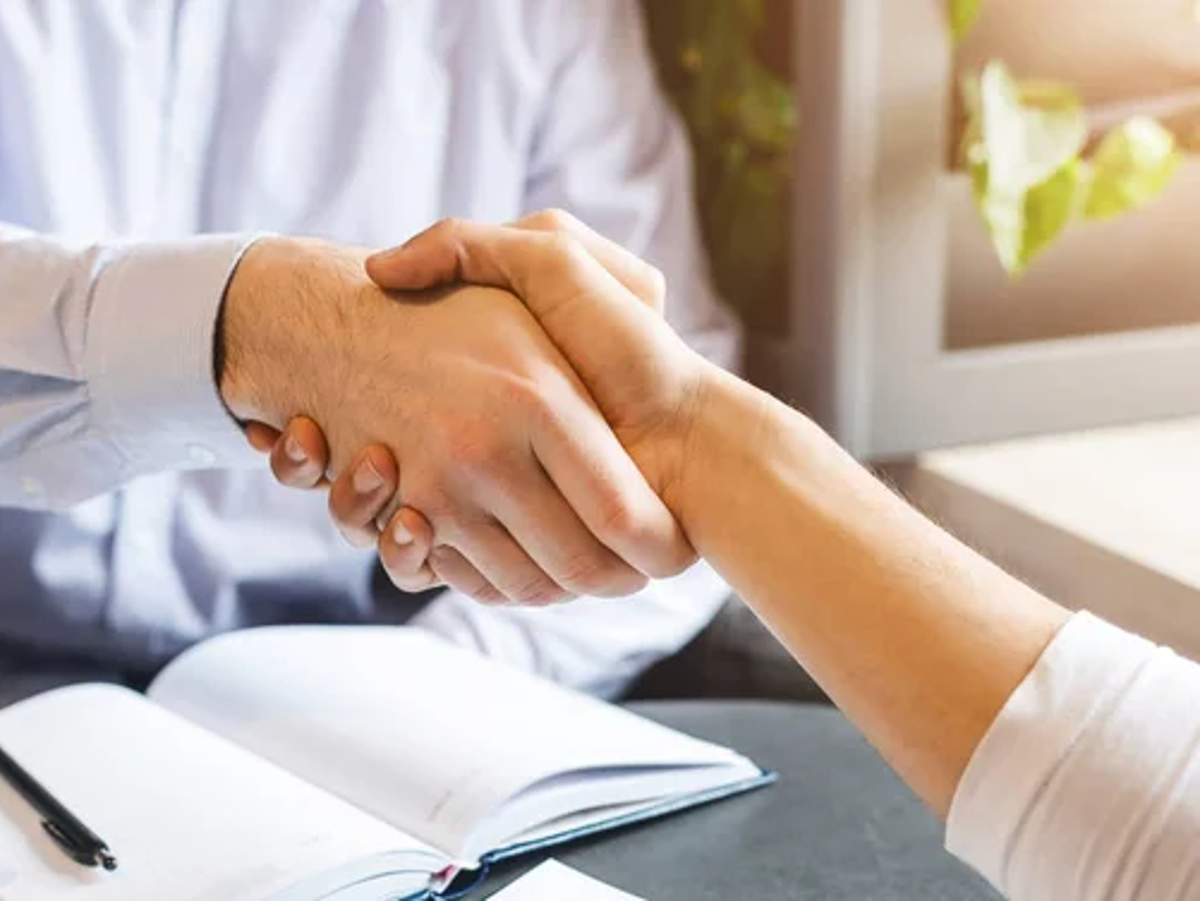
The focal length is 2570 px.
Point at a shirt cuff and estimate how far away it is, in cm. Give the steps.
Pixel: (1038, 739)
Edges: (961, 859), (1112, 626)
Span in pixels = sqrt((1112 - 961)^2 + (859 - 626)^2) = 278 px
True span ≈ 8.3 cm
Depth = focal length * true span / span in pixels = 2570 * 8.3 / 278 = 76.7 cm
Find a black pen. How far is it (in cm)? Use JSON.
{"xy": [49, 811], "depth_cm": 88.1}
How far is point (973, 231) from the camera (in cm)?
124.0
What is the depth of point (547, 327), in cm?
92.5
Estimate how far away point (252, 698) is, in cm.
99.0
